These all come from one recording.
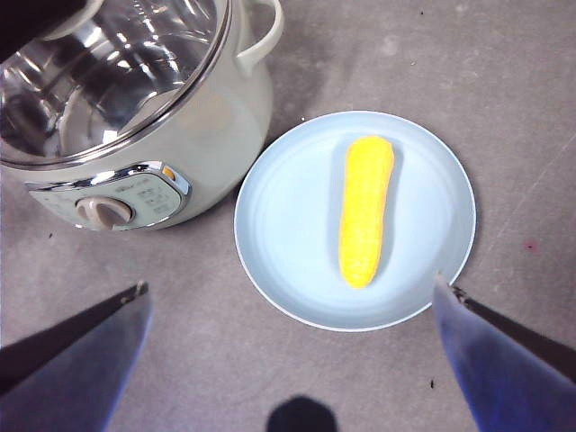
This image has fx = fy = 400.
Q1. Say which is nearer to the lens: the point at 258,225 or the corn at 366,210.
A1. corn at 366,210

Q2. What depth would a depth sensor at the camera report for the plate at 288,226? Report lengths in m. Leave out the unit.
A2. 0.369

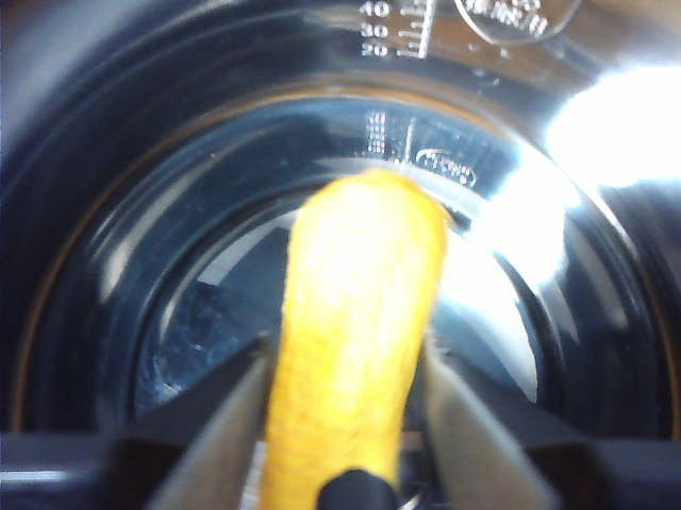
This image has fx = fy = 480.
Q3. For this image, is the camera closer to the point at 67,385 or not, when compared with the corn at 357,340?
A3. no

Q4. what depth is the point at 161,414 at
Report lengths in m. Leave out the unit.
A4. 0.086

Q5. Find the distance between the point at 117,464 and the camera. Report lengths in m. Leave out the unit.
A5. 0.059

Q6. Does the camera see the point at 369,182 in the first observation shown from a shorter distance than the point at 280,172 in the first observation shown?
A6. yes

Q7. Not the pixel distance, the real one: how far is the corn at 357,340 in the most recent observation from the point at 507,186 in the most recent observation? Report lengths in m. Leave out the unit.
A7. 0.072

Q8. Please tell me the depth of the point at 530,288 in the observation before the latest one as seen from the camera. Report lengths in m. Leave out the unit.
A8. 0.312

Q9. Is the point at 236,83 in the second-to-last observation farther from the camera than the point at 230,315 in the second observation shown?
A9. yes

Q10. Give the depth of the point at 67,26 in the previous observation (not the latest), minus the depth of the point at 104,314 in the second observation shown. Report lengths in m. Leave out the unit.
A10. 0.127

